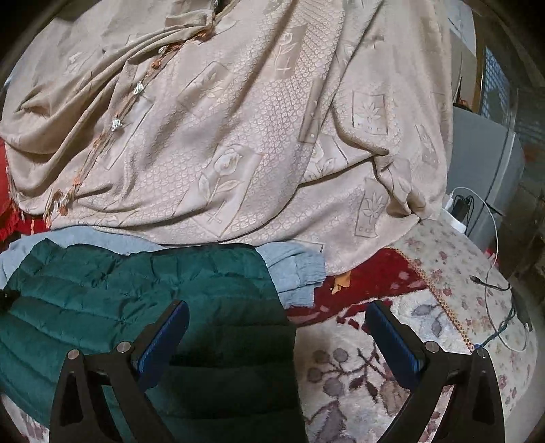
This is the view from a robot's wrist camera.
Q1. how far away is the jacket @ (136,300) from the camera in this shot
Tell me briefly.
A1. Somewhere near 19.2 cm.

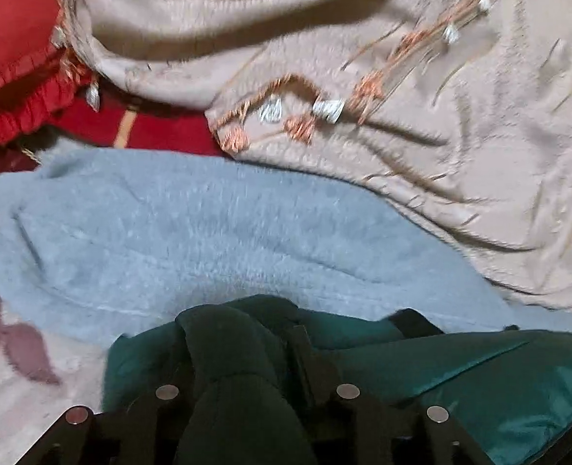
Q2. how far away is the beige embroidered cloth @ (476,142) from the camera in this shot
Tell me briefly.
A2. Somewhere near 28.8 cm.

